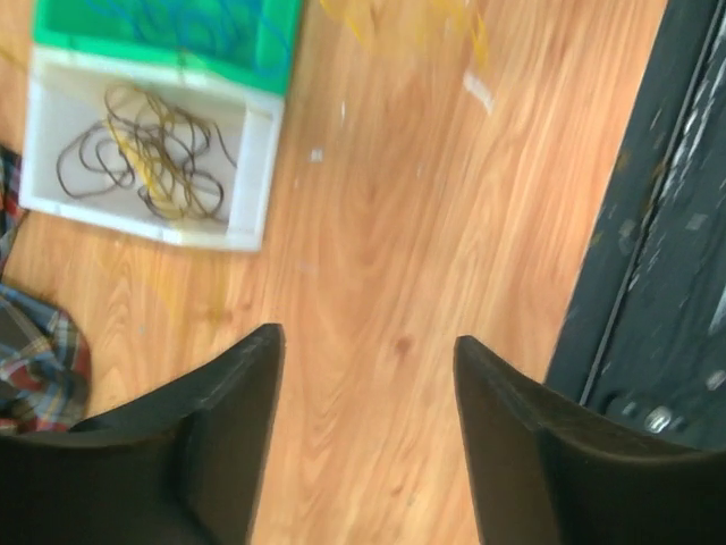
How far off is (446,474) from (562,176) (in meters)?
0.261

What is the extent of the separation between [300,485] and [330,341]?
0.460 feet

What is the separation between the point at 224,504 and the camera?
0.308ft

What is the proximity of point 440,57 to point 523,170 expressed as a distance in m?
0.108

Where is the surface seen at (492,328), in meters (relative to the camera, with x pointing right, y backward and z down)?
(0.104, -0.391, 0.045)

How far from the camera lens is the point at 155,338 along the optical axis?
0.458 m

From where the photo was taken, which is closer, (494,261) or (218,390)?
(218,390)

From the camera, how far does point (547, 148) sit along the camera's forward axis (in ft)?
1.203

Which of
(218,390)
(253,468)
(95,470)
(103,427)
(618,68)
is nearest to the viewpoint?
(95,470)

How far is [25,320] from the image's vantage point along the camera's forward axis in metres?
0.450

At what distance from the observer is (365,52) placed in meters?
0.387

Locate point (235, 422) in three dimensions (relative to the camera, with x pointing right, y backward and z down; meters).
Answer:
(-0.026, -0.100, 0.031)

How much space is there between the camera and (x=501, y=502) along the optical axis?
91 mm

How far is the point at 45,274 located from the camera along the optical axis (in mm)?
476

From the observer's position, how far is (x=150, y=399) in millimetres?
89

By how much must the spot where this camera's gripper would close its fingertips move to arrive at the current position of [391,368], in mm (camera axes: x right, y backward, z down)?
(23, -264, 61)

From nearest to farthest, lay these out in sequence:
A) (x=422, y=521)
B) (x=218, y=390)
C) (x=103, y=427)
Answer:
(x=103, y=427)
(x=218, y=390)
(x=422, y=521)

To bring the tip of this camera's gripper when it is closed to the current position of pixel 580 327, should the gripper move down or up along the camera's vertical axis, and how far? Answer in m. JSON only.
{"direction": "down", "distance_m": 0.023}

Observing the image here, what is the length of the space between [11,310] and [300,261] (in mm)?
274

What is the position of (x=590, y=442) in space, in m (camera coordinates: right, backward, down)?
(0.032, -0.068, 0.024)

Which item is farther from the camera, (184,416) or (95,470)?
(184,416)

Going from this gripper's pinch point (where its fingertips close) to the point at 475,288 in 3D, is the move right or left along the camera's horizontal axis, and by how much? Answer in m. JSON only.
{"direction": "right", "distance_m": 0.089}

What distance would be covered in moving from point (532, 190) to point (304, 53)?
0.212m

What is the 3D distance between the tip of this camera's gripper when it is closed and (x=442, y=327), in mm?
260

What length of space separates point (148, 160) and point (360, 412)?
285 mm

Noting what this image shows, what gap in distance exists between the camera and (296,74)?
401 mm

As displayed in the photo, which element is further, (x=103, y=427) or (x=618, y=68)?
(x=618, y=68)
